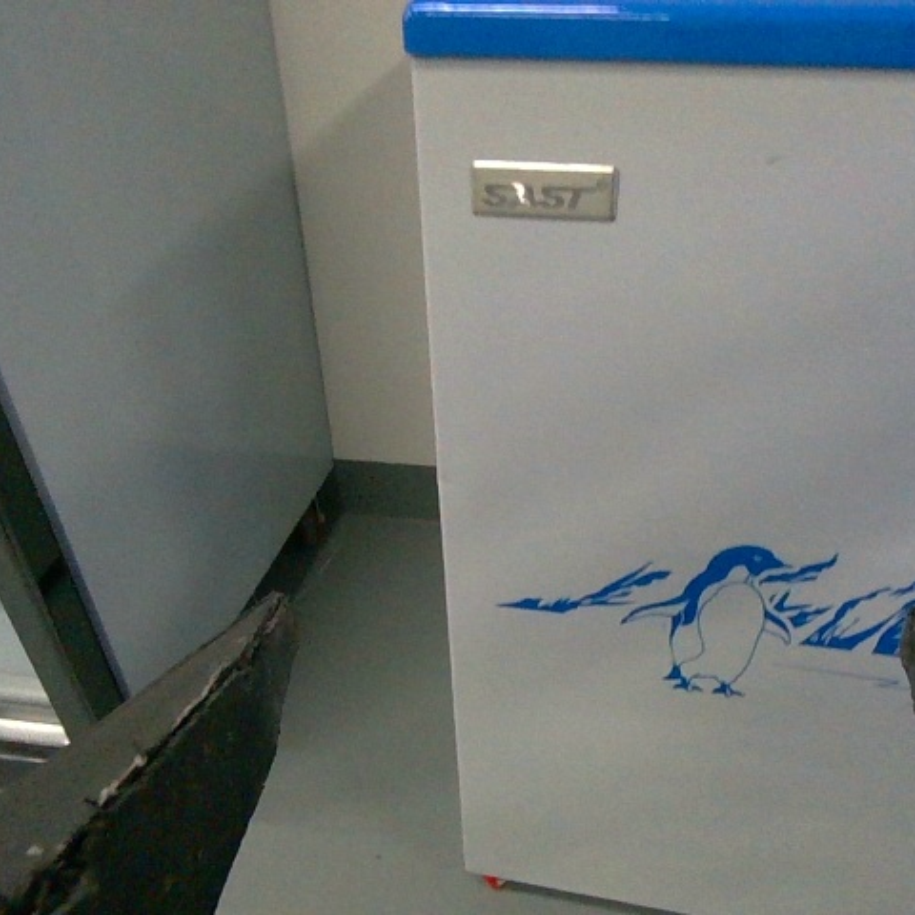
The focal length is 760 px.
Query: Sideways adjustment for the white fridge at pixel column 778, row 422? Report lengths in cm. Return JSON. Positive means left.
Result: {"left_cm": -12.5}
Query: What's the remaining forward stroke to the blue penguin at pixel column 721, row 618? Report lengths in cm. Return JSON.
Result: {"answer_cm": 29.4}
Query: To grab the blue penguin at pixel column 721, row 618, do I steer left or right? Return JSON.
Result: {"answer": "right"}
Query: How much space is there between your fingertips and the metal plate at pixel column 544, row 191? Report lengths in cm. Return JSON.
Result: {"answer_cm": 29.8}
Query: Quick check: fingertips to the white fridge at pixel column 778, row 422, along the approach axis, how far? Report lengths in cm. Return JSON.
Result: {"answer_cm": 28.7}
